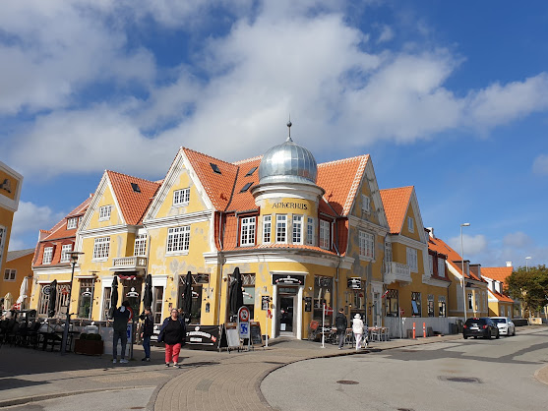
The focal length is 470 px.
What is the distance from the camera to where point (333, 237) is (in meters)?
30.1

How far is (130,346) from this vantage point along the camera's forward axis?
1762 centimetres

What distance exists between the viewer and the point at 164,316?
31619 mm

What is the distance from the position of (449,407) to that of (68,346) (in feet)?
53.3

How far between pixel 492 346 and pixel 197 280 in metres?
18.1

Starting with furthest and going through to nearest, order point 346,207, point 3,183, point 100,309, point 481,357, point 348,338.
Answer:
point 100,309 > point 346,207 > point 348,338 > point 481,357 > point 3,183

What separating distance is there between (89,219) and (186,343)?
23.3 metres

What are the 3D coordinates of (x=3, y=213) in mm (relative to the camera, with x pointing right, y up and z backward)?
(-8215, -260, -14496)

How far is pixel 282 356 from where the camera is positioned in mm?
18872

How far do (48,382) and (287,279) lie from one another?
1638 centimetres

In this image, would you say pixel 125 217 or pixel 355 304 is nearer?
pixel 355 304

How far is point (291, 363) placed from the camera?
1713 centimetres

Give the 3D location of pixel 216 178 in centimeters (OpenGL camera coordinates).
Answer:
(-413, 196, -3424)

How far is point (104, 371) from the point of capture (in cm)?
1366

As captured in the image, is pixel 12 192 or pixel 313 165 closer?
pixel 12 192

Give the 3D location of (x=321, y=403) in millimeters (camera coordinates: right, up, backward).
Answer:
(965, -4048, -9471)

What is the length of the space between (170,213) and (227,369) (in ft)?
67.1

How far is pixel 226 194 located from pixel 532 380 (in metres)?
23.3

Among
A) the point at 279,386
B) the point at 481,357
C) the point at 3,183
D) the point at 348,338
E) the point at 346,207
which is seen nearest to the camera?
the point at 279,386

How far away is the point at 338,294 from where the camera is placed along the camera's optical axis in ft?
95.0

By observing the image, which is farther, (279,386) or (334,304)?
(334,304)

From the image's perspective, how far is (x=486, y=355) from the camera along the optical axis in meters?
21.2

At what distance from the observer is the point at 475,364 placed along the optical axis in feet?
57.9
